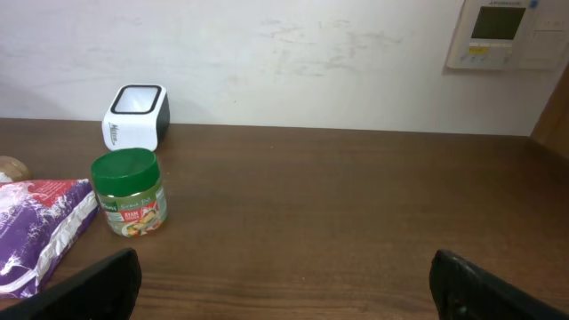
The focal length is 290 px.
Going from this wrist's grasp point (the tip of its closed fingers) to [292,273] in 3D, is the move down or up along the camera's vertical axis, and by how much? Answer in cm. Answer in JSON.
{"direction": "down", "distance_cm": 8.4}

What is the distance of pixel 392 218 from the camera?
1.255 ft

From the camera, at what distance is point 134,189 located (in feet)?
0.99

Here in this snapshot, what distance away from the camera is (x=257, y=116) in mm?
625

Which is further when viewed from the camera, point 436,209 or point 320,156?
point 320,156

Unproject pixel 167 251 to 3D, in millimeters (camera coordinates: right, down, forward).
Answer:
(-126, 102, 318)

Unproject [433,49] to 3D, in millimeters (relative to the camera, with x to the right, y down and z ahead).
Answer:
(293, -213, 554)

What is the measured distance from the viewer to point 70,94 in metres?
0.60

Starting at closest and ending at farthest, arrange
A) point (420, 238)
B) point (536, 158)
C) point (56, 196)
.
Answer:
1. point (56, 196)
2. point (420, 238)
3. point (536, 158)

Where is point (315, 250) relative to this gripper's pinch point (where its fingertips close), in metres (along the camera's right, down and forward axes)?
(0.038, 0.069, 0.233)

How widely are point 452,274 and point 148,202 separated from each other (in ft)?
1.01

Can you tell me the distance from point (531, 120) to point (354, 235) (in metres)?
0.57

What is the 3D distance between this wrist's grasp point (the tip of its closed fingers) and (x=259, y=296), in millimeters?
204

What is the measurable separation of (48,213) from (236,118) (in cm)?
39.3

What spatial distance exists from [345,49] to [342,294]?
44.5 cm

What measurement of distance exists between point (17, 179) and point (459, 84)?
2.523 ft

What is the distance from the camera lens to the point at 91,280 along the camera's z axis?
73 mm

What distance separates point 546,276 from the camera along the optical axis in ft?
1.02

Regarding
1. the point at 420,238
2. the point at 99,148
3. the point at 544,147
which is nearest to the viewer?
the point at 420,238

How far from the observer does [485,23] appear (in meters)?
0.53

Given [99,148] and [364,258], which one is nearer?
[364,258]

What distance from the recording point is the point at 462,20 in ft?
1.72

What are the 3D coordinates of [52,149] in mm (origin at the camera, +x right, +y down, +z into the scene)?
(-407, -17, 508)

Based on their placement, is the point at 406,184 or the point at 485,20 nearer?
the point at 406,184

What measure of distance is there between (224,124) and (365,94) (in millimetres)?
308

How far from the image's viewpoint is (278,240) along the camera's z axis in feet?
1.11

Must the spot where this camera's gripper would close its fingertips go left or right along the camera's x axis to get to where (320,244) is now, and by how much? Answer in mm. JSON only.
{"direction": "right", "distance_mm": 45}
